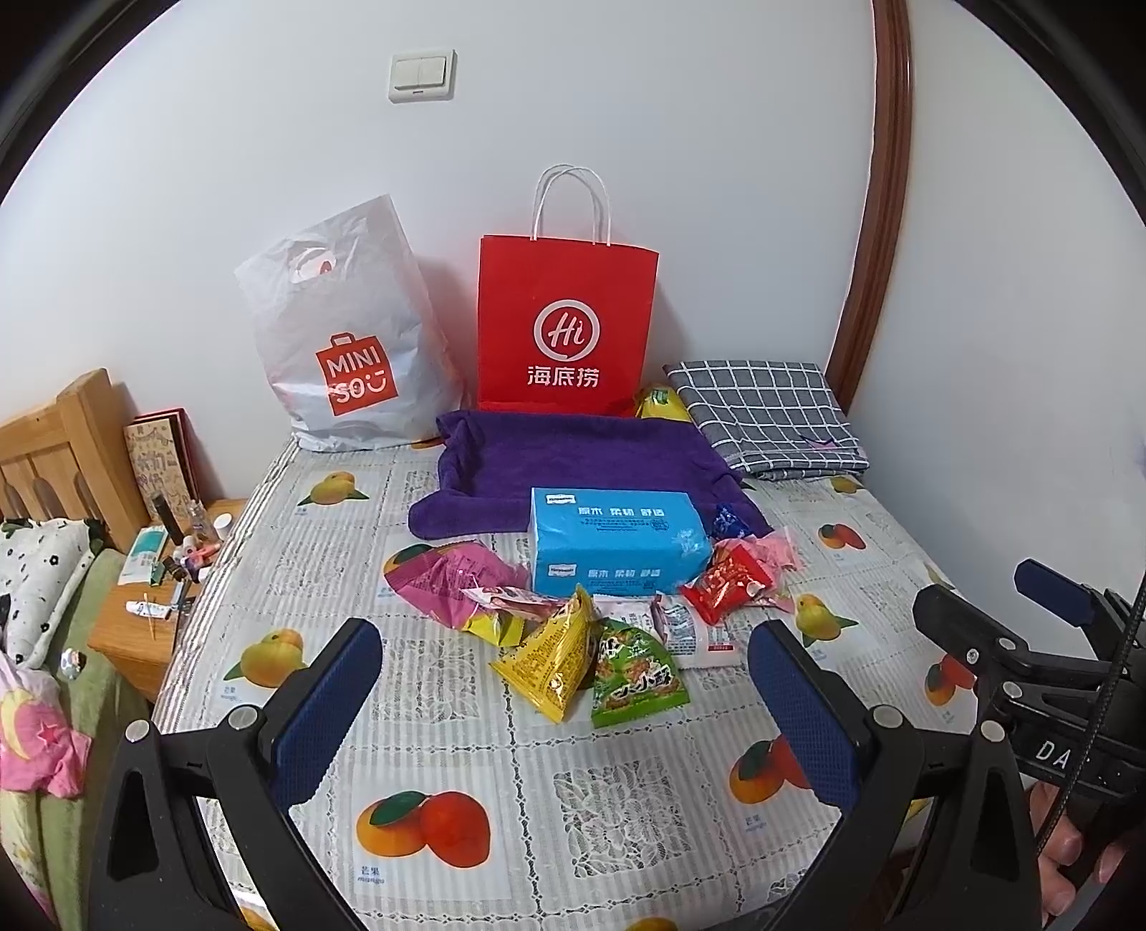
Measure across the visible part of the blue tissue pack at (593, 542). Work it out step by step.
Physical span ≈ 15.4 cm
Edge pixels: (531, 542), (709, 542)
Span in pixels = 709 - 531 = 178 px
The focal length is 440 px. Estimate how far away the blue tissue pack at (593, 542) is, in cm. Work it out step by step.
Depth = focal length * physical span / span in pixels = 440 * 15.4 / 178 = 38.1 cm
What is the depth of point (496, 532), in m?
0.444
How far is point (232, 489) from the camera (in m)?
0.694
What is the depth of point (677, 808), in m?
0.230
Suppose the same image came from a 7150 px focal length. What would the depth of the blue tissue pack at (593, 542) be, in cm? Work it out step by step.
Depth = focal length * physical span / span in pixels = 7150 * 15.4 / 178 = 618.6 cm
